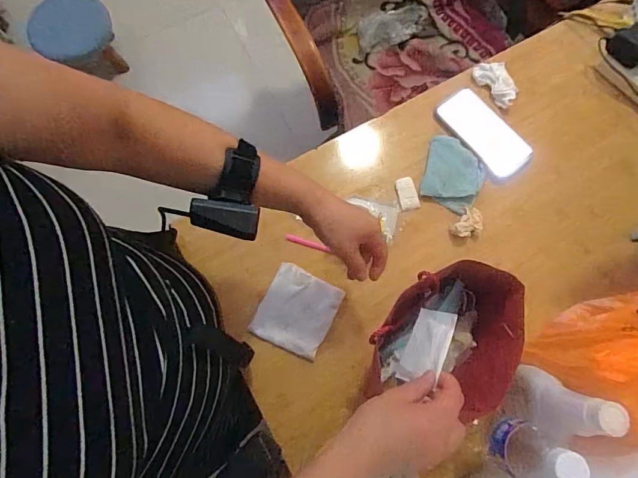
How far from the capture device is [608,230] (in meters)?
0.671

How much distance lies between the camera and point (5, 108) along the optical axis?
12.32 inches

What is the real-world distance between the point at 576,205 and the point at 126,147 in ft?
2.262

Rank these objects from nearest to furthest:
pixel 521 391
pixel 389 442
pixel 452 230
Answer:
pixel 389 442 < pixel 521 391 < pixel 452 230

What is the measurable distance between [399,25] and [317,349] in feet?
2.936

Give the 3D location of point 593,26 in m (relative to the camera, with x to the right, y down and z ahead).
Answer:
(0.489, -0.379, 0.727)

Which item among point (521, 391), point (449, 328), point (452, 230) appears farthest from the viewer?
point (452, 230)

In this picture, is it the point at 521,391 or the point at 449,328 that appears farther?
the point at 521,391

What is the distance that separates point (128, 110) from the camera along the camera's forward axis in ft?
1.176

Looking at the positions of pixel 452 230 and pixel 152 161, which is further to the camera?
pixel 452 230

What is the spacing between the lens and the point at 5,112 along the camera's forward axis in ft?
1.030

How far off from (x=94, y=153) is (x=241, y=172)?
13.2cm

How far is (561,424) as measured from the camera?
1.373ft

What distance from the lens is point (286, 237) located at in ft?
2.127

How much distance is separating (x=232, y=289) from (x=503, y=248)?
1.418 feet

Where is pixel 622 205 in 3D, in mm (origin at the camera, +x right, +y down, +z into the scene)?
(507, -57, 681)

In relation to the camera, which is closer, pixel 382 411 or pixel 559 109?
pixel 382 411

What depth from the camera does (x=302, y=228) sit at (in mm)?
648

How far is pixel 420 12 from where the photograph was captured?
3.524 feet

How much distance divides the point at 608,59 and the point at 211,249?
75.6cm

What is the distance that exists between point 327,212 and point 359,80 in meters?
0.739

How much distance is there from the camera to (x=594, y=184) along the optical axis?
697 mm

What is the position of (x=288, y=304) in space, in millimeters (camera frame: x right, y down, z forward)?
(-47, 98, 613)
